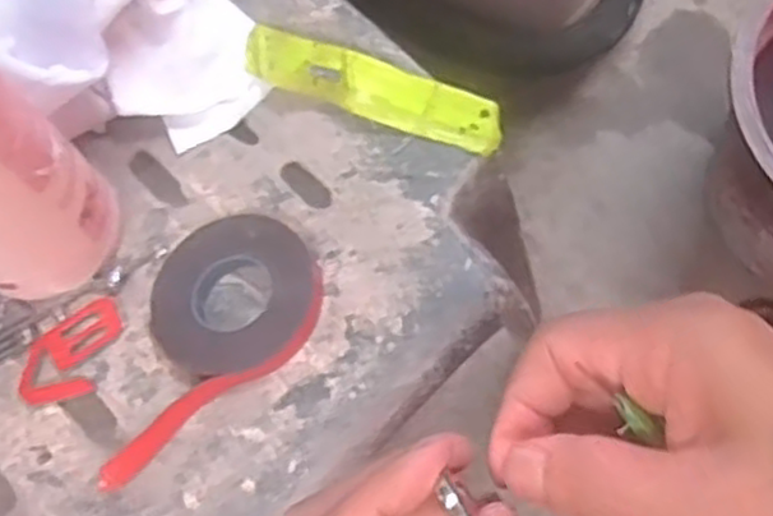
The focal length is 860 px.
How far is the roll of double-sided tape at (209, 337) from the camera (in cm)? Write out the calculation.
Edges: (103, 467), (323, 299)
True span ≈ 13.4 cm
Apparent span = √((323 - 103)² + (467 - 299)²) = 277 px
Depth = focal length × true span / apparent span = 860 × 13.4 / 277 = 41.6 cm
